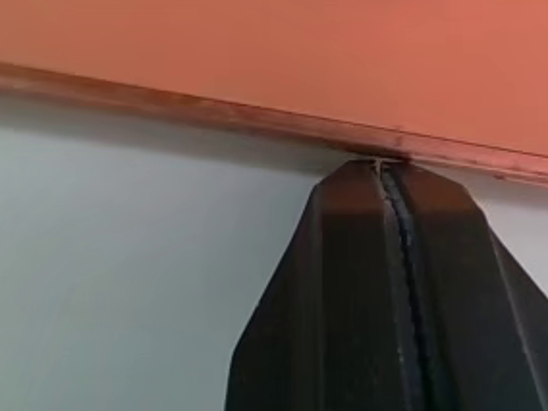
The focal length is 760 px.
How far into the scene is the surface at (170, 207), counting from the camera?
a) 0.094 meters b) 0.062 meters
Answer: a
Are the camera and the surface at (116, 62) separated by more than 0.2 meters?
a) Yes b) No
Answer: b
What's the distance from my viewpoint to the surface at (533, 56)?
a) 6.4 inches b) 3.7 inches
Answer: b
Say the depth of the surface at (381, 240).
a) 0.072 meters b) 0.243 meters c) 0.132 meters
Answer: a
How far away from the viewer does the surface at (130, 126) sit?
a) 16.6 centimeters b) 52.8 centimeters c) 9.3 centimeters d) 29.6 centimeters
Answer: c
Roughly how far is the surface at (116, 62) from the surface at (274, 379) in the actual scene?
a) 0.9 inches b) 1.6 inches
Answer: b
